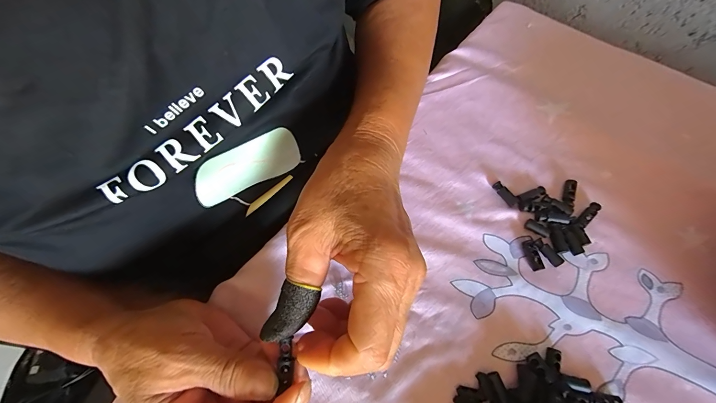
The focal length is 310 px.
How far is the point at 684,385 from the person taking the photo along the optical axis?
214 mm

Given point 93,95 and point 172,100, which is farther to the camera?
point 172,100

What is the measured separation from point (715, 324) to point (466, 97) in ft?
0.863

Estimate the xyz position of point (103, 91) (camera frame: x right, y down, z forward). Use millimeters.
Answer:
(-122, -53, 150)

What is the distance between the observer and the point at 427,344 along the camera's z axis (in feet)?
0.744

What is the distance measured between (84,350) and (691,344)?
408 mm

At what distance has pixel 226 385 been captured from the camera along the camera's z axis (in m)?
0.165

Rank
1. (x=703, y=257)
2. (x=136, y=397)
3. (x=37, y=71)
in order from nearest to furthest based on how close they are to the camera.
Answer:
(x=37, y=71)
(x=136, y=397)
(x=703, y=257)

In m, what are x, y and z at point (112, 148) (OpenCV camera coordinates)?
(-0.134, -0.029, 0.170)

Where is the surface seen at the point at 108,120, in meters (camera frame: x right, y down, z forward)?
(-0.127, -0.041, 0.159)

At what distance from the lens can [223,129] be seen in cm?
18.9

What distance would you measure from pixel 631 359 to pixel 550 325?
0.055 m

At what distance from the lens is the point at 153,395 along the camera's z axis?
0.532ft

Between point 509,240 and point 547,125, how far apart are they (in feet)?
0.421

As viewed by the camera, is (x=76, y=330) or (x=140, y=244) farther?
(x=140, y=244)

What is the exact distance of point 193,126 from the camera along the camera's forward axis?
7.29 inches

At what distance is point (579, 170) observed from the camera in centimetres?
28.3

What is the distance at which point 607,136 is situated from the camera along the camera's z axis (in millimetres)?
296

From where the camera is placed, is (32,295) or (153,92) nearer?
(153,92)

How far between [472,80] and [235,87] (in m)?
0.242

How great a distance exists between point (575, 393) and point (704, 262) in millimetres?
159

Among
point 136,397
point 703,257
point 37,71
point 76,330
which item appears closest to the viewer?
point 37,71

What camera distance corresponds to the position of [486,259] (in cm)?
25.2
